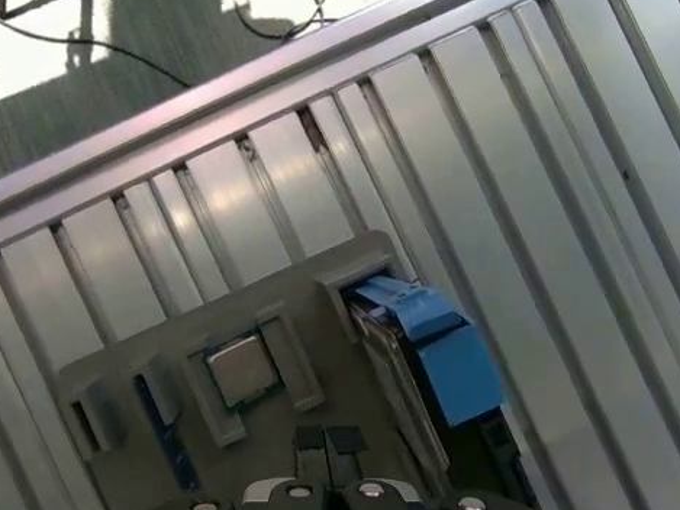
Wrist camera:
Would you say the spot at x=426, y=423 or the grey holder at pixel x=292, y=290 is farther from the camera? grey holder at pixel x=292, y=290
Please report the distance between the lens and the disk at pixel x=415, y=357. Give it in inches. 7.2
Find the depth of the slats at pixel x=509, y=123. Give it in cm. 35.0
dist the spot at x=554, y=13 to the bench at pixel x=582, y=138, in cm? 7.8
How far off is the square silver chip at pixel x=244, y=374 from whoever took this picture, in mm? 316
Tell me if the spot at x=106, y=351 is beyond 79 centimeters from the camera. no
